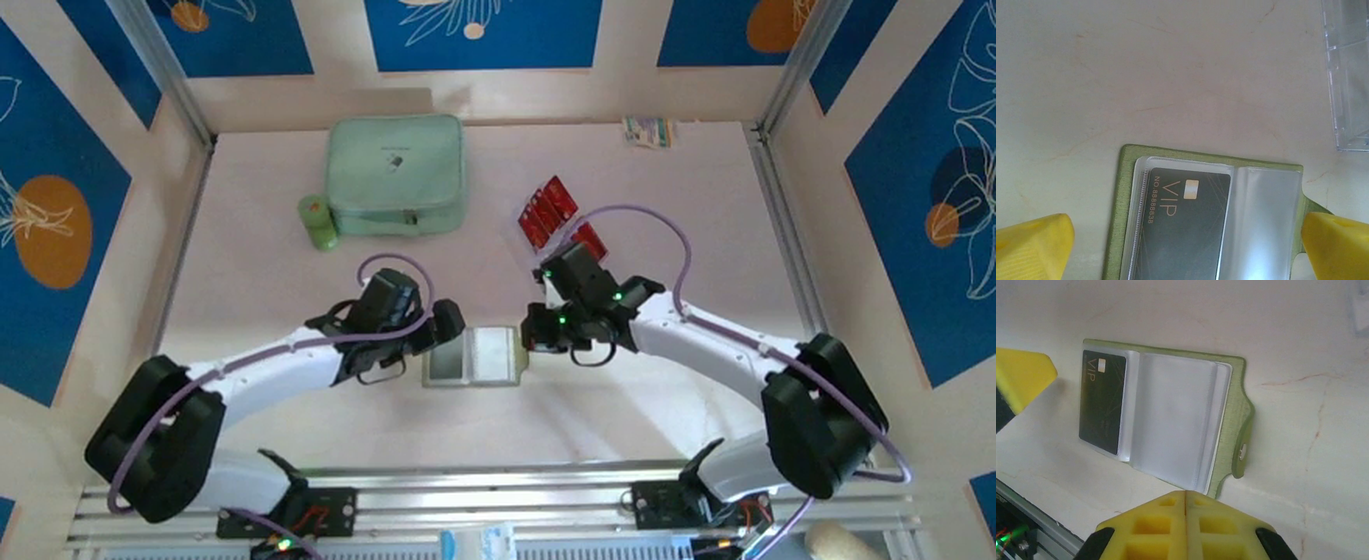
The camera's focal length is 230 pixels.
The approach depth from the fingertips to the black card near (x=1185, y=227) is about 1.2 inches.
With respect to the fingers, the card holder near (x=1261, y=227) is located on the right.
Lining the jaws up with the black card near (x=1185, y=227) requires a translation of 0.0 inches left and 1.3 inches down.
The approach depth from the fingertips to the card holder near (x=1261, y=227) is about 2.3 inches.
In the end effector frame, the vertical misalignment between the approach axis and the card holder near (x=1261, y=227) is 2.5 inches down.
